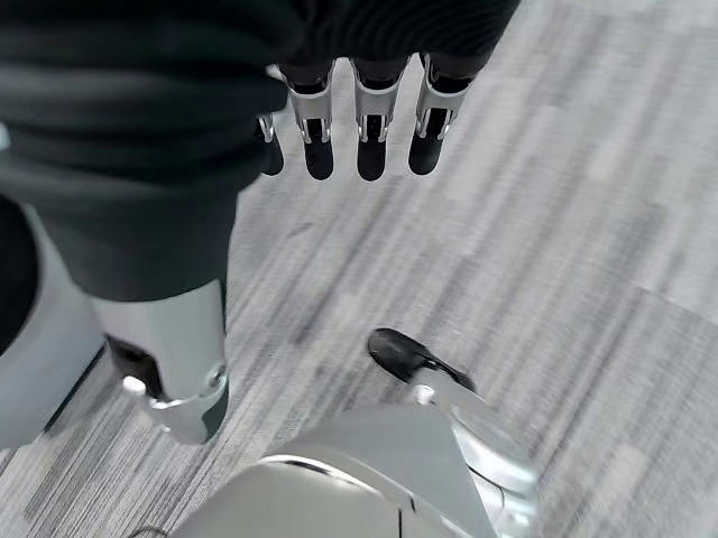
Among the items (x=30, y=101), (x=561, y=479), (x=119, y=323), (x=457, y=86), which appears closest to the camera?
(x=30, y=101)

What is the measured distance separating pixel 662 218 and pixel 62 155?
0.754 meters

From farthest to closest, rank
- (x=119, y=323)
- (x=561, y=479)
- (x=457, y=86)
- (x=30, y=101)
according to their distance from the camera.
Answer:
1. (x=561, y=479)
2. (x=457, y=86)
3. (x=119, y=323)
4. (x=30, y=101)

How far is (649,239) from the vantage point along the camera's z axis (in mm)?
560

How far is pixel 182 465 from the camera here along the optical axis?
0.581 metres

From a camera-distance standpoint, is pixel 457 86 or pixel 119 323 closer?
pixel 119 323

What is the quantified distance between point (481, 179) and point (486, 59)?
0.558m

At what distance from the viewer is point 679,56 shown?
60.1 centimetres

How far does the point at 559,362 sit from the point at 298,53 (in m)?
0.608

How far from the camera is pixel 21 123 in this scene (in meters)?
0.041

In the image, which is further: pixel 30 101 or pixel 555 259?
pixel 555 259

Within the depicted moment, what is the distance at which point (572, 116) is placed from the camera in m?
0.610

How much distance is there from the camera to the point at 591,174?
58.9cm

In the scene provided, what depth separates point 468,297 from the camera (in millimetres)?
582

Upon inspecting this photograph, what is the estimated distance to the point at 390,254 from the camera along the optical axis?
2.015 ft

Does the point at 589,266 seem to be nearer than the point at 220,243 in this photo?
No

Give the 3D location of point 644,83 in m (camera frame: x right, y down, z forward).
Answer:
(0.515, -0.345, 0.601)

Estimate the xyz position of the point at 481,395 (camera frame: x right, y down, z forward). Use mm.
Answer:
(213, 168, 545)

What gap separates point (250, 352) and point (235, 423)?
11.6cm

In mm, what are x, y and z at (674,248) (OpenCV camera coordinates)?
(517, -58, 551)

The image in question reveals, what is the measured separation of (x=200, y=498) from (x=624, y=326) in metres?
0.710

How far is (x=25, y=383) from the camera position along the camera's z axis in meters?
0.566

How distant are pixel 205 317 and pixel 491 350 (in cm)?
56.5
